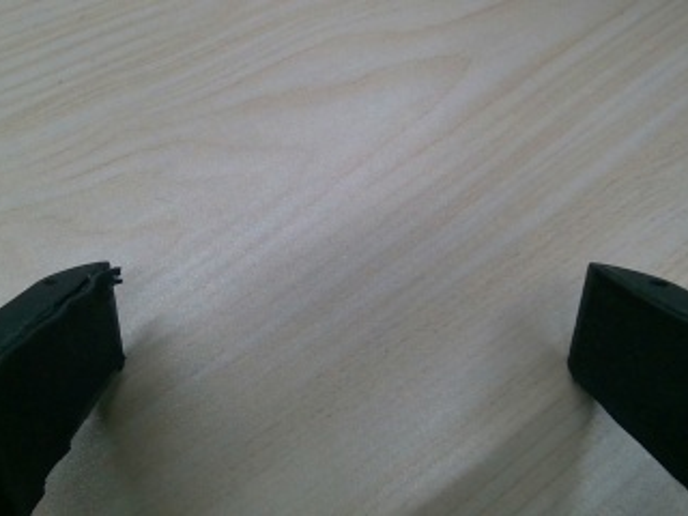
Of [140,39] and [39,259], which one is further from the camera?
[140,39]

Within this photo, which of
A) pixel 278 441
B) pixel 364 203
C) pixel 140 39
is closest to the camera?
pixel 278 441

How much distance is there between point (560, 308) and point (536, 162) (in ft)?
0.13

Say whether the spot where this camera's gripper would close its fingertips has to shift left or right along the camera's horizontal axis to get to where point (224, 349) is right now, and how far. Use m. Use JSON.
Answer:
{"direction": "left", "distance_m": 0.025}

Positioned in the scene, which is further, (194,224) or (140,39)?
(140,39)

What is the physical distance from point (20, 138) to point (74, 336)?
0.08 meters

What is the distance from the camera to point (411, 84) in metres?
0.13

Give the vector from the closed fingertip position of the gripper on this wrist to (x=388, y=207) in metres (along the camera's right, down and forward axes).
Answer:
(0.010, -0.020, 0.001)

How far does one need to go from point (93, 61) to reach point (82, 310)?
0.307 feet

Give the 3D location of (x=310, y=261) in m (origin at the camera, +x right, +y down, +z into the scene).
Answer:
(-0.008, 0.001, 0.107)

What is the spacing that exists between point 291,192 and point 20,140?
0.07m

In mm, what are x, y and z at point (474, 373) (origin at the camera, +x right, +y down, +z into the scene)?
(26, 24, 98)

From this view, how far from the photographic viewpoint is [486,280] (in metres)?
0.11

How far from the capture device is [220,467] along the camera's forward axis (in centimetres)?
8.7

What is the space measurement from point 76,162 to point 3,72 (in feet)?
0.14

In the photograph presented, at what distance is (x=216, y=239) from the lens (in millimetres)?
107

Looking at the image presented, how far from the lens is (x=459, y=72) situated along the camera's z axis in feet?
0.45

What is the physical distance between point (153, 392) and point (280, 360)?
0.03 meters

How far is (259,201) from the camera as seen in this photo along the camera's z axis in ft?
0.37

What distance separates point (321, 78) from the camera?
132 mm

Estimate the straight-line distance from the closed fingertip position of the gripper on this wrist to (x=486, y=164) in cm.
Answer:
4.9

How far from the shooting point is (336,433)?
0.09m

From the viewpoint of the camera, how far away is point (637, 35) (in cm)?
14.8

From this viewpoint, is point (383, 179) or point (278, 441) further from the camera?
point (383, 179)

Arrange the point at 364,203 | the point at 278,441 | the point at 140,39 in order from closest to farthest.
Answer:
the point at 278,441 → the point at 364,203 → the point at 140,39

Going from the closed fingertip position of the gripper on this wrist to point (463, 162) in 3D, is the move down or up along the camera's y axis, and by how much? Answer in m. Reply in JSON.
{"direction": "up", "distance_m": 0.032}

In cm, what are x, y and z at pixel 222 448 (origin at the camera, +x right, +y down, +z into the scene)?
(-2.3, 3.7, 8.8)
